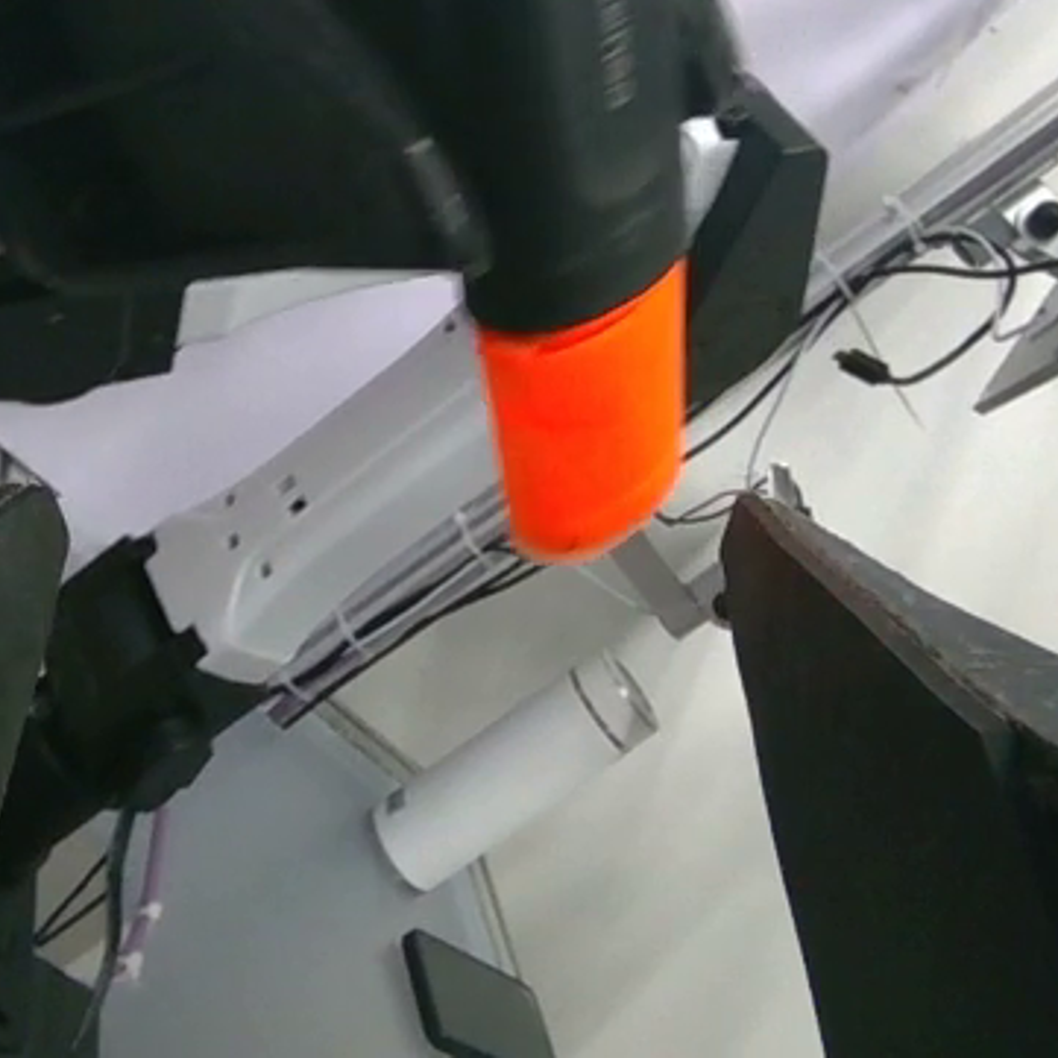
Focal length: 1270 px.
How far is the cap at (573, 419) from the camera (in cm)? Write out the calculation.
Physical size ≈ 2.1 cm
Edges: (494, 434), (684, 400)
Size in pixels = √((684 - 494)² + (434 - 400)²) = 193 px
Distance = focal length × physical size / size in pixels = 1270 × 2.1 / 193 = 13.8 cm
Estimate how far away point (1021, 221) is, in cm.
81.4
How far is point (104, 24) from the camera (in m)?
0.146
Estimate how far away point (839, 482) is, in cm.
122.0
